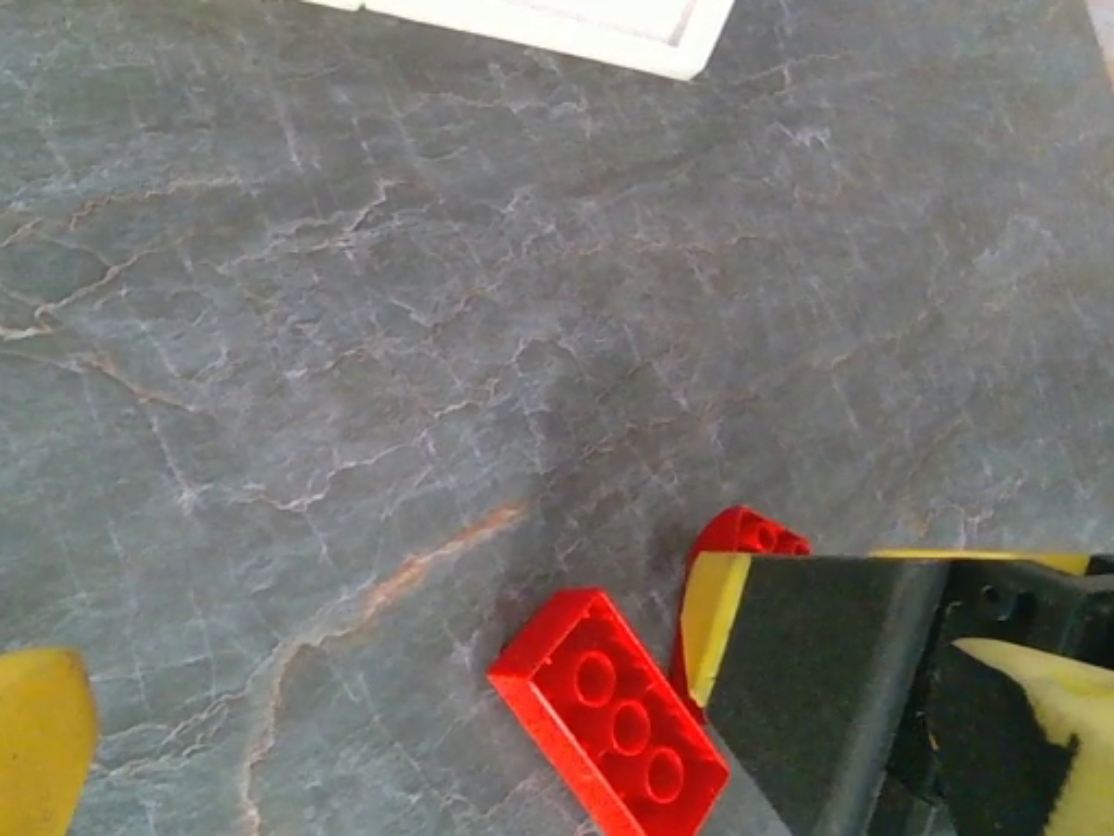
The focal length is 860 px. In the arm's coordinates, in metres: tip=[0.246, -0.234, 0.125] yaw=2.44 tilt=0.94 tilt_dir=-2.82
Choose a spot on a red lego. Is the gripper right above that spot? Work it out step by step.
Red lego: pixel (575, 675)
Where the gripper would land: (207, 670)
Error right in the image ≈ 0.081 m
Error up in the image ≈ -0.003 m
Image right, in the arm's axes = (cos(yaw), sin(yaw)) = (cos(2.44), sin(2.44)) = (-0.764, 0.645)
Image up, in the arm's axes = (-sin(yaw), cos(yaw)) = (-0.645, -0.764)
Move = error right · image right + error up · image up = 0.081 · (-0.764, 0.645) + (-0.003) · (-0.645, -0.764) = (-0.060, 0.055) m
New position = tip + move = (0.246, -0.234) + (-0.060, 0.055) = (0.186, -0.179) m
Distance to move = √((-0.060)² + 0.055²) = 0.081 m
Lined up (within 0.02 m)? 0.081 ≥ 0.02, so no
